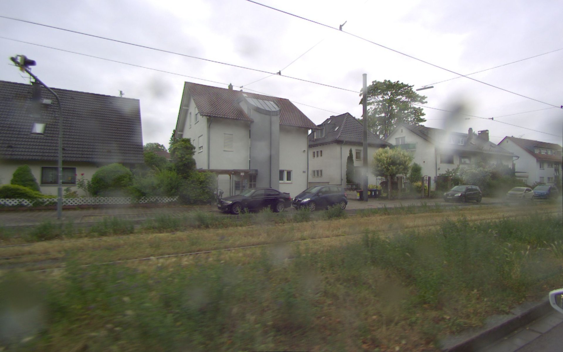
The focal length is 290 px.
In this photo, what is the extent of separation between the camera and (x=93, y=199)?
54.1 ft

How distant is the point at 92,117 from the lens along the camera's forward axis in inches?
904

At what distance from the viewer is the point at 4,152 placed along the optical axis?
18.0 meters

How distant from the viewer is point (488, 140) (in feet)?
172

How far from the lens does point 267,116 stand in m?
25.7

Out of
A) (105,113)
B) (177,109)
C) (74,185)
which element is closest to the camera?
(74,185)

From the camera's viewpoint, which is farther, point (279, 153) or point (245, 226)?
point (279, 153)

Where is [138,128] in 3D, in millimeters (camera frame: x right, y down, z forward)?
(-12109, -4017, 24063)

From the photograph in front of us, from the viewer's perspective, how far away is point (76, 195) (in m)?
19.0

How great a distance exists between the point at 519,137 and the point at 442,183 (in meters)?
36.8

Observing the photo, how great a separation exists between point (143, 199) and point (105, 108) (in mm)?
11417

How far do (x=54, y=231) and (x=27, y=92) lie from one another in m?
21.0

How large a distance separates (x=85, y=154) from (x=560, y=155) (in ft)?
266

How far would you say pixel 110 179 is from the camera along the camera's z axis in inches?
751

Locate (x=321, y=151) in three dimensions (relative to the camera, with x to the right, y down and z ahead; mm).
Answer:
(4888, -3323, 37701)

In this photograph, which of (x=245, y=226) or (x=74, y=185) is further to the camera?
(x=74, y=185)

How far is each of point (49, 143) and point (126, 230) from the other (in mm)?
16219

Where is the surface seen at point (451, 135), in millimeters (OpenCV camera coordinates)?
(25023, -6077, 43173)

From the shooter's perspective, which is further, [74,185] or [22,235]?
[74,185]

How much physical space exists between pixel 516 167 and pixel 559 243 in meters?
64.8

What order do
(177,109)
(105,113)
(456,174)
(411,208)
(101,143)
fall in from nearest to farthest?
(411,208), (101,143), (105,113), (177,109), (456,174)

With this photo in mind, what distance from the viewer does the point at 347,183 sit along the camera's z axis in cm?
3449

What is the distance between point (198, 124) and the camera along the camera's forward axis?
2648 centimetres
